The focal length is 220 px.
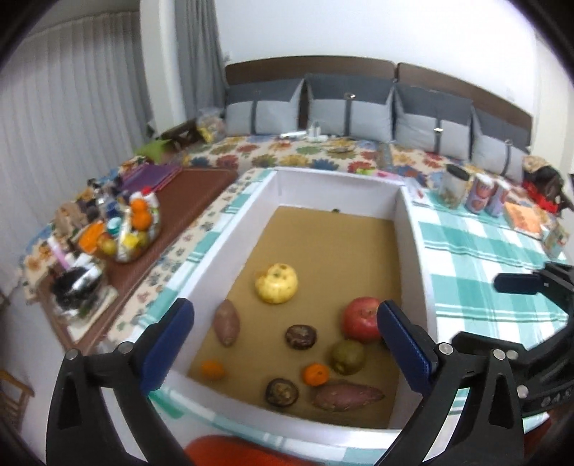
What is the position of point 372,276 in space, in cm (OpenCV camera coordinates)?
(15.9, 7.1, 37.7)

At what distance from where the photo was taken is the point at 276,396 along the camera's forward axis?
0.713 ft

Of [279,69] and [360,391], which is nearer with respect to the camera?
[360,391]

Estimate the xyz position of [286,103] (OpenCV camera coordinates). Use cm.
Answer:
(1.3, -87.9, 127.2)

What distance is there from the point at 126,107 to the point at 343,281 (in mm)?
3185

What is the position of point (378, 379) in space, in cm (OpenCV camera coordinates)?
(12.9, 19.5, 23.8)

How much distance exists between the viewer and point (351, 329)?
26.4 centimetres

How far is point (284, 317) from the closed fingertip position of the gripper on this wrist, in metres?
0.218

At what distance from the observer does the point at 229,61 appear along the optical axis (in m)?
1.357

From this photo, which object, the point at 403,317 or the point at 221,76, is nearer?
the point at 403,317

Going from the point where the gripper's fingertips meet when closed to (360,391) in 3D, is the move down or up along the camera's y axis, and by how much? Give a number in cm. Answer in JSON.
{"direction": "down", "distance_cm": 15.0}

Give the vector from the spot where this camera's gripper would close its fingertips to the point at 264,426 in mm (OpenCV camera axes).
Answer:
(-17, 128, 8)

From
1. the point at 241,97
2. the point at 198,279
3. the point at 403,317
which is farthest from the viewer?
the point at 241,97

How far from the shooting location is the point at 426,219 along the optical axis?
0.496m

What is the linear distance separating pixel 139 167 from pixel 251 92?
90.2 centimetres

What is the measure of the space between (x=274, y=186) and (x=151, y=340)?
470 mm

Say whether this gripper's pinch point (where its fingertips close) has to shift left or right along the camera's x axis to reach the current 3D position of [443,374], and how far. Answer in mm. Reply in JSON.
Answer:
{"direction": "right", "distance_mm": 54}

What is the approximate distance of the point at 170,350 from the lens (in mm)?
76

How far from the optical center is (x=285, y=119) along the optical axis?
1305 millimetres

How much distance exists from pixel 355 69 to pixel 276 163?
3.032 ft

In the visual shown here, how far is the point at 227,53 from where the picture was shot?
131.5cm

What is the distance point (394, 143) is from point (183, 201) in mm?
1249

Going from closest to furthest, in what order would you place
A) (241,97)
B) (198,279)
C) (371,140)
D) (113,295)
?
(198,279)
(113,295)
(371,140)
(241,97)

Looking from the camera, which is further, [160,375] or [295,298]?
[295,298]

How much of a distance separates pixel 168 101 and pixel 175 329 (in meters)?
1.814

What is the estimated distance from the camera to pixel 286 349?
0.945ft

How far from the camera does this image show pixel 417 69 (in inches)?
37.38
